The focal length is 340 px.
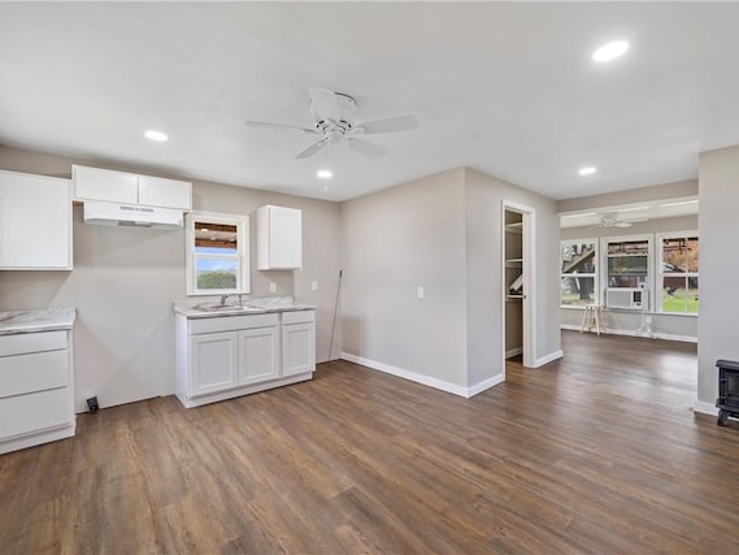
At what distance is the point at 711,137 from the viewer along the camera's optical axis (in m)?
2.96

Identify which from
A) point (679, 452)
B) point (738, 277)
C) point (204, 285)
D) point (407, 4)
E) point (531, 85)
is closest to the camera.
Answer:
point (407, 4)

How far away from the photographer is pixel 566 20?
1592 millimetres

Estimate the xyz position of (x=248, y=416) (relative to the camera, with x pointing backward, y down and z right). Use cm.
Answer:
(-330, 134, -117)

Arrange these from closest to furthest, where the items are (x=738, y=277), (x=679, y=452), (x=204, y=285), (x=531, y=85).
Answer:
(x=531, y=85)
(x=679, y=452)
(x=738, y=277)
(x=204, y=285)

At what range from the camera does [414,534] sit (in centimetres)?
179

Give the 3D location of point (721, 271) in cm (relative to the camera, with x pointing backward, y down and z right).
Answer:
(-321, -6, 327)

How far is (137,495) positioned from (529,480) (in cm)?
249

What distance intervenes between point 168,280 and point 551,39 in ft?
13.4

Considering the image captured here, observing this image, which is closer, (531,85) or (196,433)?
(531,85)

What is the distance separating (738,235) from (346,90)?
3.71 m

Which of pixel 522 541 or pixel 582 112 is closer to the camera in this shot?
pixel 522 541

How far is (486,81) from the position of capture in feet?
6.87

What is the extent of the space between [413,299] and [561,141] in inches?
90.0

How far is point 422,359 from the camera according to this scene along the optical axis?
4235 mm

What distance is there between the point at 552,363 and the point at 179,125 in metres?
5.50

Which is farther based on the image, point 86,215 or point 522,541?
point 86,215

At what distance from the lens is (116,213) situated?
3.32 metres

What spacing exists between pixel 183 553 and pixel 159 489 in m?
0.67

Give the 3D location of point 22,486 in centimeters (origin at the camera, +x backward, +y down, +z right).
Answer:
(-220, 134, -223)

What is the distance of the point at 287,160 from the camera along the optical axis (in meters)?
3.50

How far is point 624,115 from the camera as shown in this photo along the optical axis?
256cm

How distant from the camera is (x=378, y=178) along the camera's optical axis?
4.20 meters
